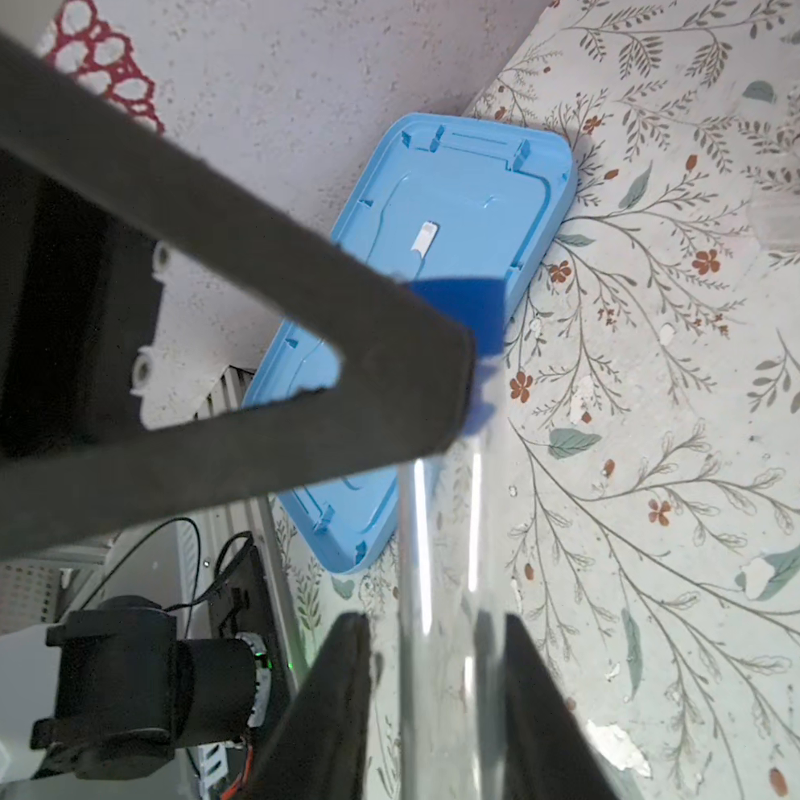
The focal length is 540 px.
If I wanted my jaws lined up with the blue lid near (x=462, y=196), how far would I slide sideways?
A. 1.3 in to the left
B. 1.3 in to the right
B.

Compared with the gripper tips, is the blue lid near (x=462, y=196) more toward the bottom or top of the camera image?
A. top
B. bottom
A.

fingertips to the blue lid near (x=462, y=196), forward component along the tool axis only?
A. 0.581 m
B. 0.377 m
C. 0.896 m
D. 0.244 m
B.

